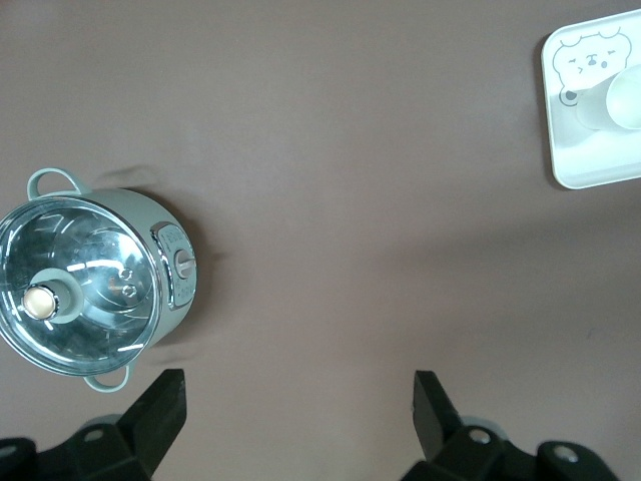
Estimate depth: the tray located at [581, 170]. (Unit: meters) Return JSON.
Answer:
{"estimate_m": 0.557}
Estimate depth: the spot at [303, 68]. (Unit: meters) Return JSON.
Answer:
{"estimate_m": 0.561}
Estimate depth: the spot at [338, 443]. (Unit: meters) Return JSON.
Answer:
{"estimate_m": 0.660}
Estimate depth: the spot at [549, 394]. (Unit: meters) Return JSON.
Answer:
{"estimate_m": 0.621}
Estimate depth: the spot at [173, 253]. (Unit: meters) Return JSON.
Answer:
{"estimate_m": 0.519}
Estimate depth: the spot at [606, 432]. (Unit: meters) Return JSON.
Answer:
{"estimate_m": 0.626}
